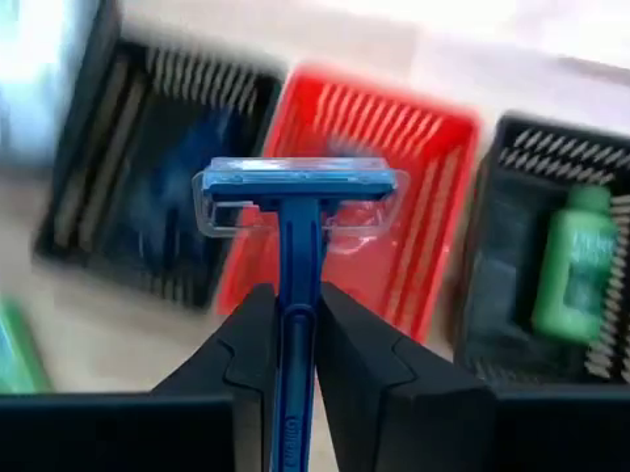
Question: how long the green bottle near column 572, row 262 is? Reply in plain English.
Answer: The estimated length of the green bottle near column 572, row 262 is 3.9 inches.

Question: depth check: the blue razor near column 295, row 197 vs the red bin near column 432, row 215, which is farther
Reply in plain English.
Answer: Ranking the blue razor near column 295, row 197 and the red bin near column 432, row 215 by depth, the farther comes out as the red bin.

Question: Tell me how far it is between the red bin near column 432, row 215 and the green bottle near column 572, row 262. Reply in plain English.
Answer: distance from the red bin near column 432, row 215 to the green bottle near column 572, row 262 is roughly 3.7 inches

